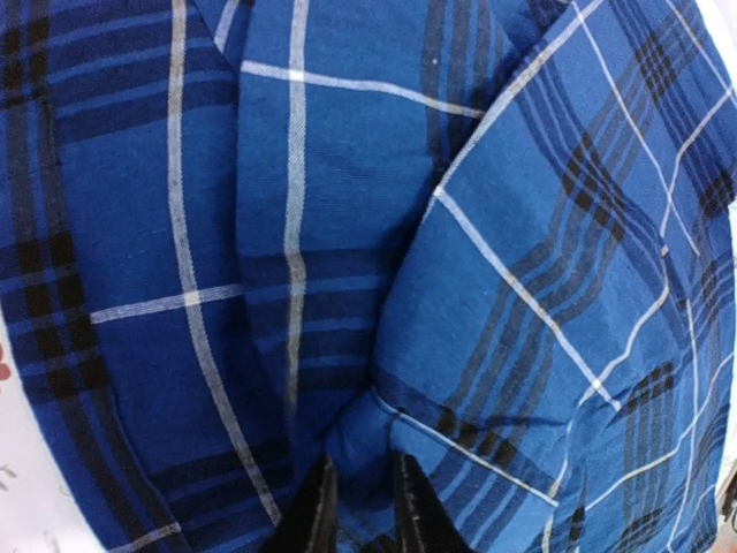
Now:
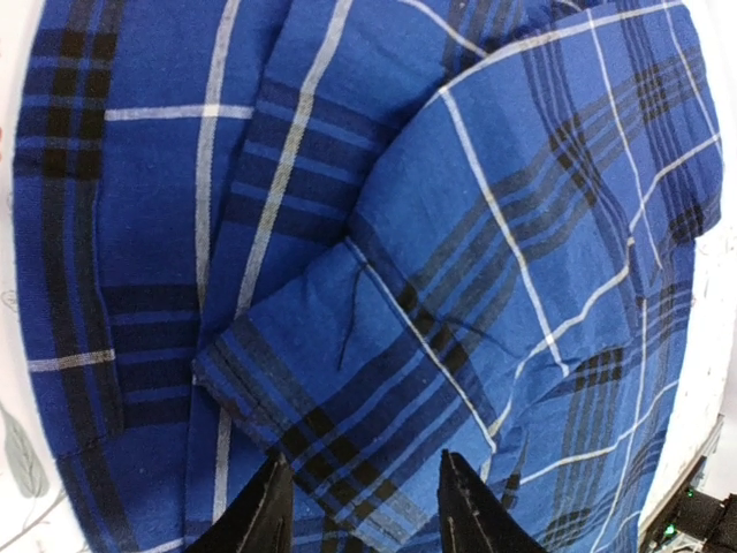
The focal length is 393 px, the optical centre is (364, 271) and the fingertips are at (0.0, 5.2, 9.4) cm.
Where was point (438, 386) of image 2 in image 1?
[491, 485]
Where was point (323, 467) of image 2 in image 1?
out of view
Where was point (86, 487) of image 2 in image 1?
out of view
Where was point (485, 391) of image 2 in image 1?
[539, 467]
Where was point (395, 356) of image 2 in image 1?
[442, 475]
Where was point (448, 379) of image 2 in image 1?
[500, 475]
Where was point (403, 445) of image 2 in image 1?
[468, 541]
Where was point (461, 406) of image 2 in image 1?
[517, 491]
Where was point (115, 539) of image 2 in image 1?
out of view
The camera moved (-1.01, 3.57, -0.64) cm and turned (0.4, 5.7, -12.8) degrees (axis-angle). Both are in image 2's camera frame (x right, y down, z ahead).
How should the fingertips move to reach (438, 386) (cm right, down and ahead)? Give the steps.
Match in image 1: (491, 485)
Lens distortion: too large to triangulate
Estimated depth ≈ 11.1 cm
Right of the camera ≈ 2.2 cm
Down from the camera ≈ 3.4 cm
Offset = (right, down, depth) - fingertips = (2.2, 3.4, 11.1) - (0.0, 5.2, 9.4) = (2.2, -1.8, 1.7) cm
Between the fingers? no
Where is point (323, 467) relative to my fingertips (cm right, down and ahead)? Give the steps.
Match in image 1: out of view, so can't triangulate
Estimated depth ≈ 9.9 cm
Right of the camera ≈ -1.2 cm
Down from the camera ≈ 5.4 cm
Offset = (right, down, depth) - fingertips = (-1.2, 5.4, 9.9) - (0.0, 5.2, 9.4) = (-1.2, 0.2, 0.5) cm
Between the fingers? yes
